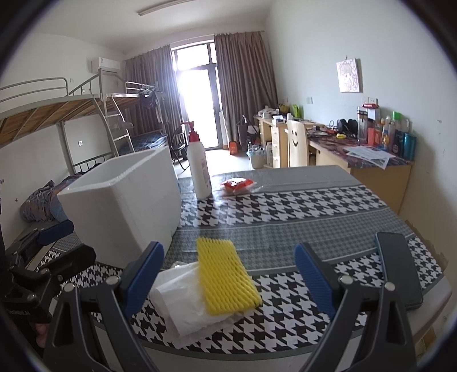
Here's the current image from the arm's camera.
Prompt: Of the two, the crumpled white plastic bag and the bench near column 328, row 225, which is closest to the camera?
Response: The crumpled white plastic bag is closer.

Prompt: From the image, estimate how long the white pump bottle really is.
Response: It measures roughly 193 mm.

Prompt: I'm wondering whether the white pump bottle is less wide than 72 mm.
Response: Yes.

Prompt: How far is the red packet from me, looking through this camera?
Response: Roughly 447 mm.

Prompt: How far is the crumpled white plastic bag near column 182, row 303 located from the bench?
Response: About 285 mm, straight-line.

